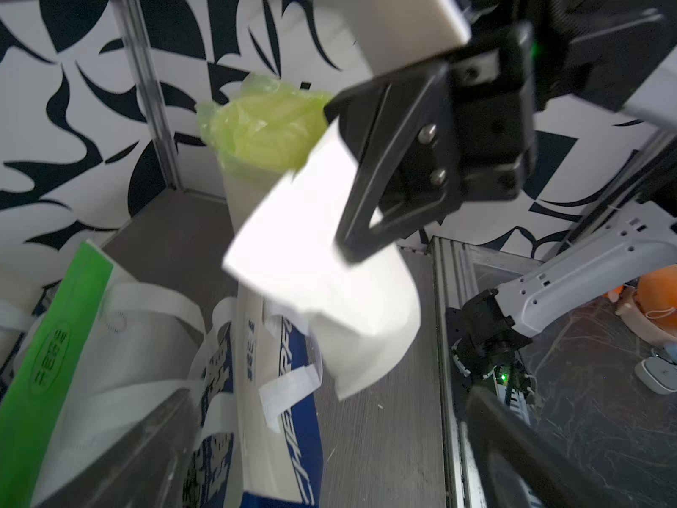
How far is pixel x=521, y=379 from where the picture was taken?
515 millimetres.
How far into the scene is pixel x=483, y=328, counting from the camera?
432 millimetres.
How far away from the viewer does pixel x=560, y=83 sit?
179 millimetres.
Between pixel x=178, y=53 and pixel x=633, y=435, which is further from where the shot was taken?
Pixel x=178, y=53.
